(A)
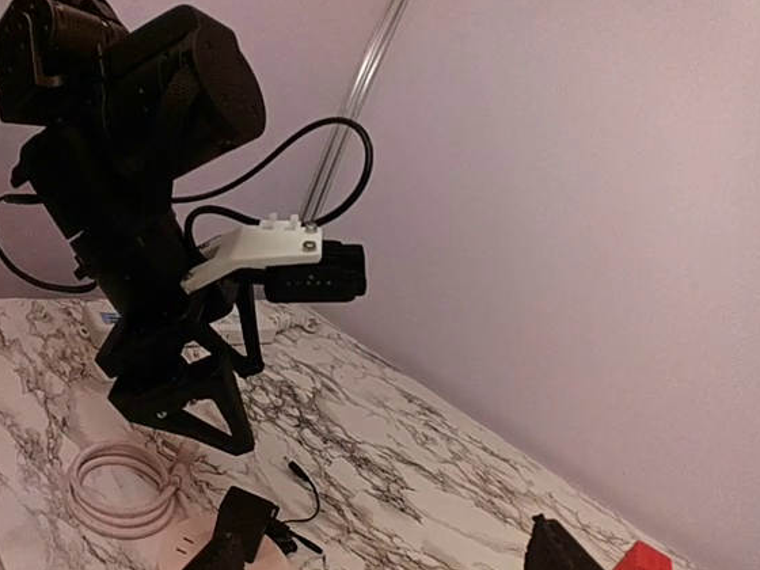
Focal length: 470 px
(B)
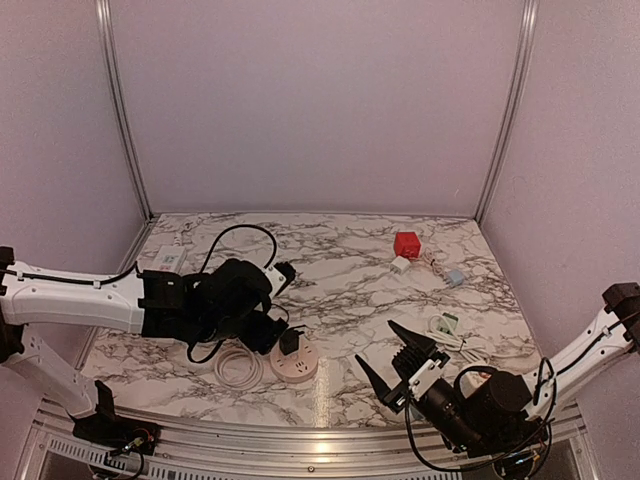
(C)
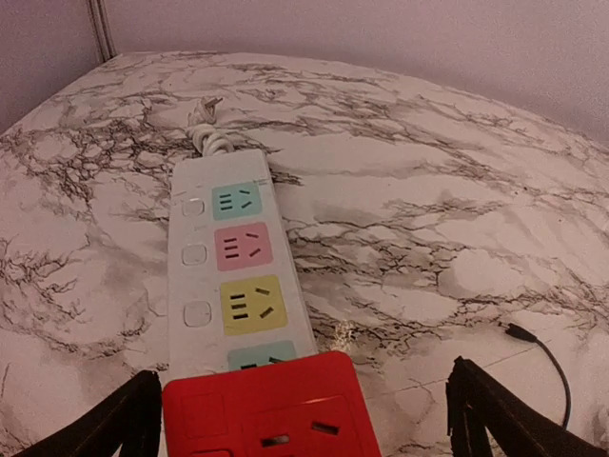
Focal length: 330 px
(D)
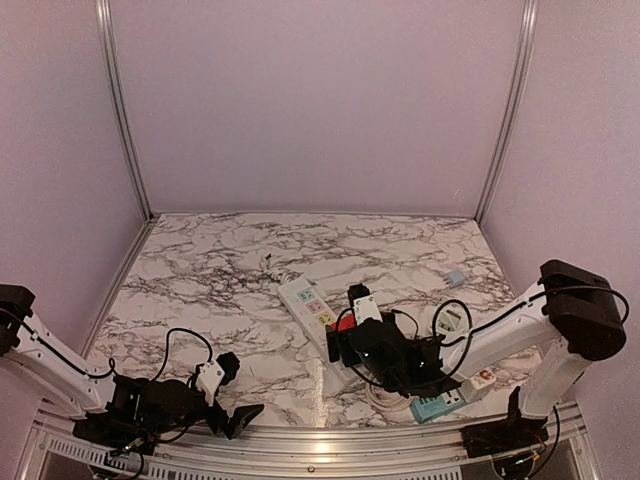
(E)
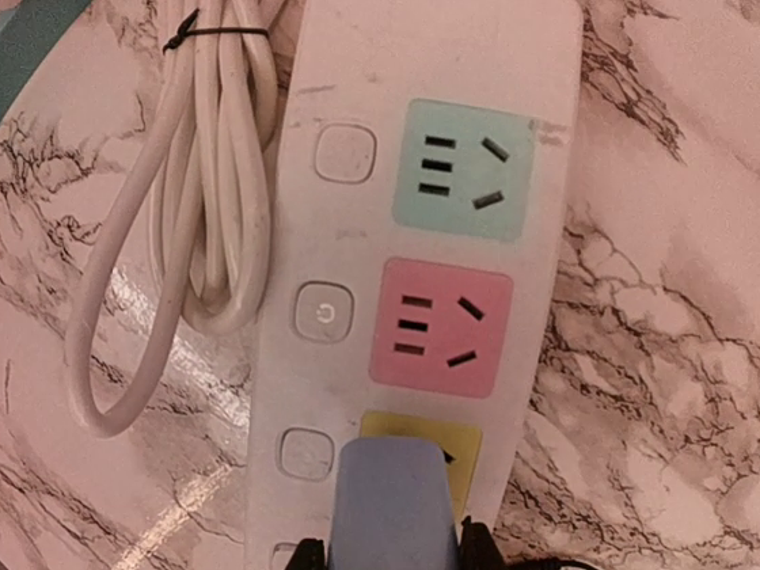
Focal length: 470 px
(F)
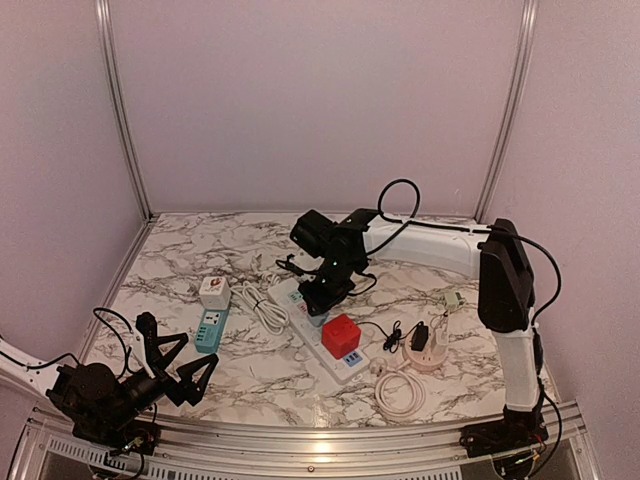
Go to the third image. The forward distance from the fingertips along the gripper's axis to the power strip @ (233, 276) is 93mm.
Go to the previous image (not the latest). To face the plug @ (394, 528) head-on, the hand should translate 3mm to the right and 14mm up.
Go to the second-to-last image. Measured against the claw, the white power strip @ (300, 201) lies left.
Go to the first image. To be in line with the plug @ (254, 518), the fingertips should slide 81mm to the left.
